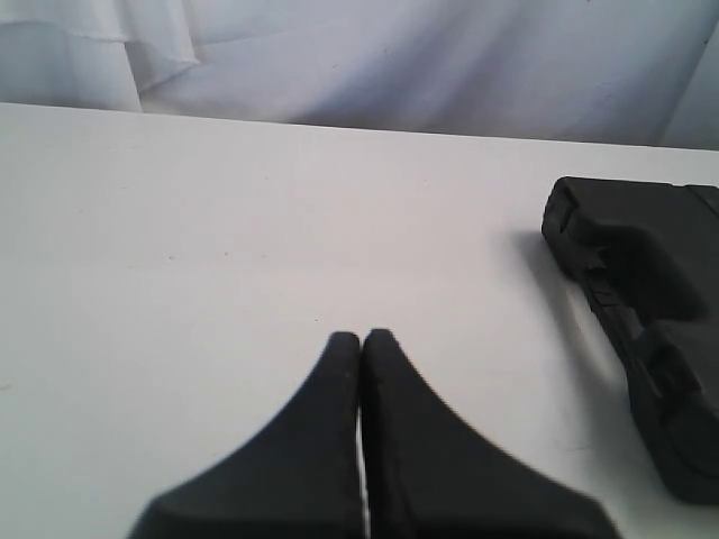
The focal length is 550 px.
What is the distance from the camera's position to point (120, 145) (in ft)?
2.005

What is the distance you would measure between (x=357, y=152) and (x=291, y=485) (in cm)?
58.1

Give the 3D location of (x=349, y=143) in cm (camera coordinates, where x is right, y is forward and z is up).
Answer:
(-0.9, 64.6, 11.9)

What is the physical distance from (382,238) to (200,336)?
180 millimetres

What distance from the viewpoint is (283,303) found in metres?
0.403

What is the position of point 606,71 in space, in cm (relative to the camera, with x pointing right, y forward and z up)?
(36.8, 82.8, 25.7)

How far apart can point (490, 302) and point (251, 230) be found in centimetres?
21.0

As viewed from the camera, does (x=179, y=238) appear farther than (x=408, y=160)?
No

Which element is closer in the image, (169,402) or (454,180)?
(169,402)

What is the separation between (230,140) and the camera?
25.04 inches

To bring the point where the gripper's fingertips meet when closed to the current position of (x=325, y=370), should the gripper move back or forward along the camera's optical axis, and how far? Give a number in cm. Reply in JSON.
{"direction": "back", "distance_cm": 2.3}

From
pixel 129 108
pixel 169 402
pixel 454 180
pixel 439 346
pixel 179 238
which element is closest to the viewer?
pixel 169 402

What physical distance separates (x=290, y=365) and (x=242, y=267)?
0.112m

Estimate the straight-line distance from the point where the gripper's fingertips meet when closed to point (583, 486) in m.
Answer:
0.231

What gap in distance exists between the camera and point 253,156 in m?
0.603

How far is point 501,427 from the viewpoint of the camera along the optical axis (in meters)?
0.323

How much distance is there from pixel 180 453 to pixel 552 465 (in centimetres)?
20.1

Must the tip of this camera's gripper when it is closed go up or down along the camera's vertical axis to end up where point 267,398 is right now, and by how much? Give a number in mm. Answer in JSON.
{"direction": "down", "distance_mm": 60}

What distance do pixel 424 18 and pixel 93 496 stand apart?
70.7cm

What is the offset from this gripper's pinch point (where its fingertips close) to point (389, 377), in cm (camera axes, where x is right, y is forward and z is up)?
(0.4, -2.6, 0.9)

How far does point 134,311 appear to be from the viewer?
0.388 metres

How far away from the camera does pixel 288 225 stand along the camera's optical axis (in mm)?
492

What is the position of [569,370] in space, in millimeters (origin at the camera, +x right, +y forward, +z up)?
(138, 363, -82)

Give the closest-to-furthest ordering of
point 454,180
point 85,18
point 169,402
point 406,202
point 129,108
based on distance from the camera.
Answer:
1. point 169,402
2. point 406,202
3. point 454,180
4. point 85,18
5. point 129,108

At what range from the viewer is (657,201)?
1.448 ft

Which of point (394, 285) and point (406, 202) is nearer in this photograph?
point (394, 285)

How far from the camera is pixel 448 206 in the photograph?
21.03 inches
